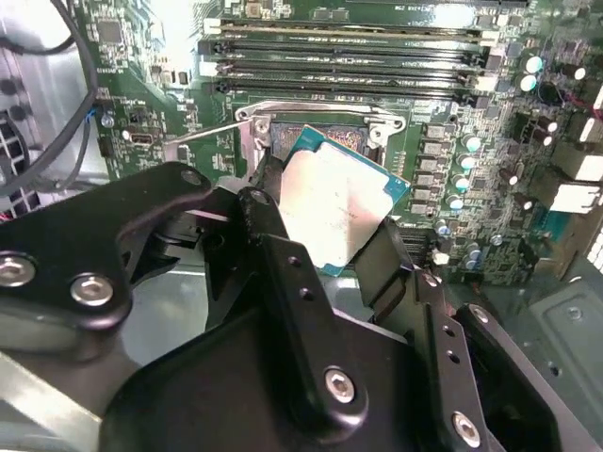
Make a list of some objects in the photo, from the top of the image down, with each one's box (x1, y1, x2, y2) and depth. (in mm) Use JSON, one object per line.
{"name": "black cable", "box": [0, 0, 98, 198], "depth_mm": 200}
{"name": "green motherboard", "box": [75, 0, 603, 284], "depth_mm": 201}
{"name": "black cable", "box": [0, 0, 74, 56], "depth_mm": 218}
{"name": "black RAM slot", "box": [220, 31, 496, 53], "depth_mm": 201}
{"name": "black RAM slot", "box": [198, 40, 484, 60], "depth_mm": 195}
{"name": "black RAM slot", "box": [204, 48, 486, 72], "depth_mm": 204}
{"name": "black RAM slot", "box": [220, 69, 471, 90], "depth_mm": 211}
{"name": "black RAM slot", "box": [204, 79, 474, 105], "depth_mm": 217}
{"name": "black cable", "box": [69, 180, 103, 192], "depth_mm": 282}
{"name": "silver capacitor", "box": [447, 195, 464, 210], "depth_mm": 241}
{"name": "silver capacitor", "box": [433, 218, 450, 235], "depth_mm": 252}
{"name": "silver capacitor", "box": [465, 242, 481, 261], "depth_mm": 262}
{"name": "silver capacitor", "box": [462, 257, 478, 270], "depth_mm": 265}

